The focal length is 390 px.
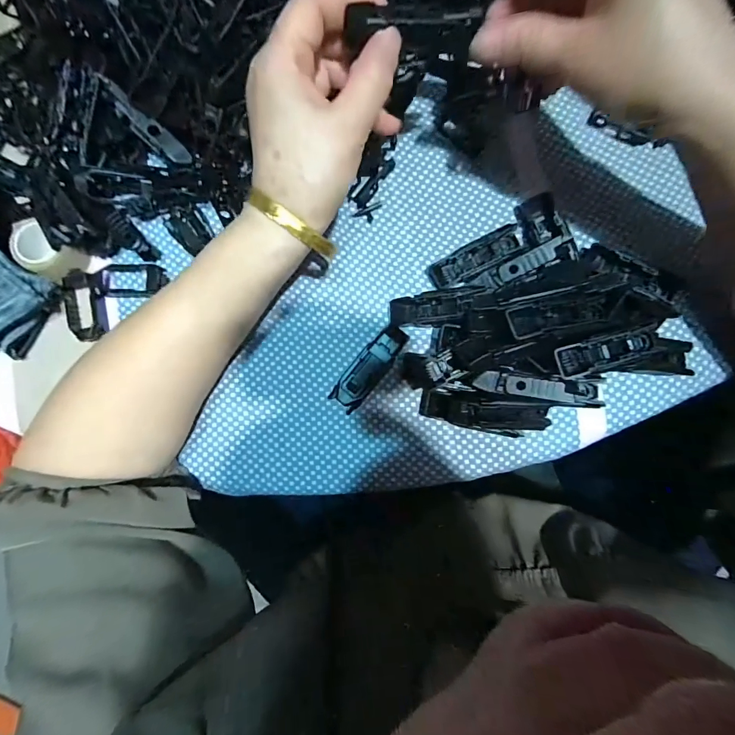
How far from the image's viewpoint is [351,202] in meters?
0.280

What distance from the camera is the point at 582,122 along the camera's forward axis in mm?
275

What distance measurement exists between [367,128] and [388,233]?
0.093m

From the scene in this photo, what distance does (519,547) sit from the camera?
0.919 feet

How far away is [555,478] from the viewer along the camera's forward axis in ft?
1.379

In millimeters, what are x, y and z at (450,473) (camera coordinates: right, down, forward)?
(57, 73, 266)

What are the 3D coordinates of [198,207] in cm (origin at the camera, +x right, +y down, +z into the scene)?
(-12.4, -11.8, 28.6)

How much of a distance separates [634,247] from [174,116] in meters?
0.324

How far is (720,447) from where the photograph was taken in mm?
263

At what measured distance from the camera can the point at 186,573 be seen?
0.681ft

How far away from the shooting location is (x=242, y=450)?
275mm

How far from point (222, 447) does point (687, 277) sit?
0.336m

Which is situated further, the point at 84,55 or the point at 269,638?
the point at 84,55

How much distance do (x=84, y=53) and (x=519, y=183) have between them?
0.292 m

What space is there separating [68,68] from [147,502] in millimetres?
268

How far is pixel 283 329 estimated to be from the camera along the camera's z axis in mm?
278

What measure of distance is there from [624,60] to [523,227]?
0.111m

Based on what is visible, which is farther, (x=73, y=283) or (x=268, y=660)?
(x=73, y=283)

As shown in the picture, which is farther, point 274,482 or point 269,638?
point 274,482

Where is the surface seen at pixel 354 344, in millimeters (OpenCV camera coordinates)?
(-9, -16, 275)

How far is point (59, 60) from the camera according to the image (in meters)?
0.238
